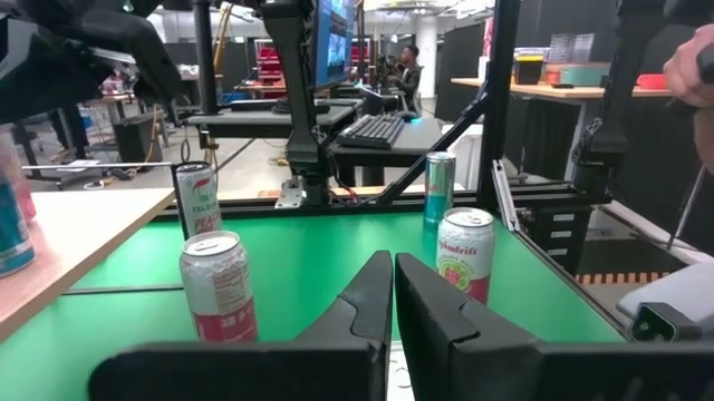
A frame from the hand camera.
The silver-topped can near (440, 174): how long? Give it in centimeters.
13.1
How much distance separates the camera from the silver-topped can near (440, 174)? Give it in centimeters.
64.2
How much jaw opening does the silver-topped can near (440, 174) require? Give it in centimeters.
5.0
